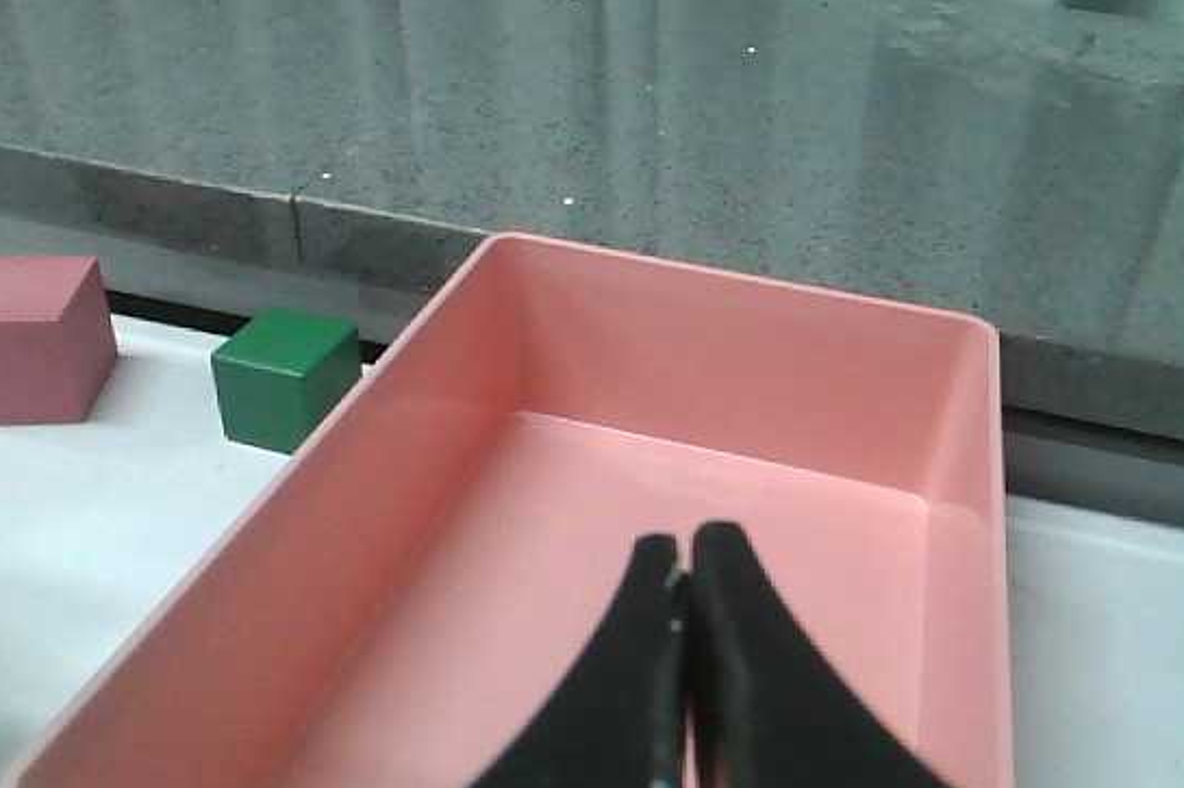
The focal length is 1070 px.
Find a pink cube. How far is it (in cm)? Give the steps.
Pixel: (53, 337)
Edge pixels: (55, 257), (55, 422)
Apparent span = 422 - 257 = 165 px
Physical span ≈ 8.1 cm
Depth = focal length × physical span / apparent span = 1070 × 8.1 / 165 = 52.5 cm
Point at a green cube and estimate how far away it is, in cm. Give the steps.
Pixel: (285, 370)
Edge pixels: (224, 429), (335, 319)
Apparent span = √((335 - 224)² + (429 - 319)²) = 156 px
Physical span ≈ 7.3 cm
Depth = focal length × physical span / apparent span = 1070 × 7.3 / 156 = 50.1 cm
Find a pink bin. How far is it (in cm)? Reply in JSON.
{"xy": [581, 398], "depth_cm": 54.2}
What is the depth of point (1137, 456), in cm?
51.7
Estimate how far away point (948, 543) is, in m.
0.443
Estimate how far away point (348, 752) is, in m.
0.376
